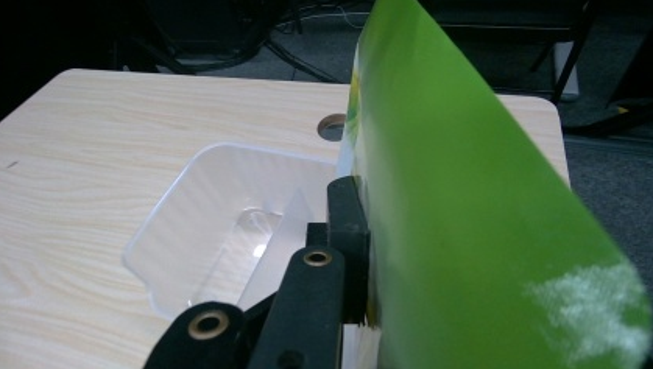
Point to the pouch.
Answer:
(469, 207)

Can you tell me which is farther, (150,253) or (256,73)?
(256,73)

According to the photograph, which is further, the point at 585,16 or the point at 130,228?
the point at 585,16

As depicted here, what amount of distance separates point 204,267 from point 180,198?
0.08 meters

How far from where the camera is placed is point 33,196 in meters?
0.43

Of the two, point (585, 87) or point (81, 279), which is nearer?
point (81, 279)

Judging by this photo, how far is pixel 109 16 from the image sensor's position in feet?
4.40

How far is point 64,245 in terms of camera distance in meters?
0.38

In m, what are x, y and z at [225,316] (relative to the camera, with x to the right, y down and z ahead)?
(-0.018, 0.024, 0.060)

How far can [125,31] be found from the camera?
142.0 centimetres

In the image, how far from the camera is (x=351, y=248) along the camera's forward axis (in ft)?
0.27

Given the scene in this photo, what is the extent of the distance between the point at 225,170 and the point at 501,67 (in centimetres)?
139.5

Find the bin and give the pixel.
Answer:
(231, 223)

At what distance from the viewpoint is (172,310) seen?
0.28 metres

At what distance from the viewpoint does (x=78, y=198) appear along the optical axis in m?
0.42

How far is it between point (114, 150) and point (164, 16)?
1.38 metres

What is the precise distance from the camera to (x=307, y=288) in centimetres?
6.4

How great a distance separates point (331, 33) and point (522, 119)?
153.0 cm

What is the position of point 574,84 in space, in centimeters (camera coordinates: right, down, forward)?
(89.7, -36.1, 121.8)
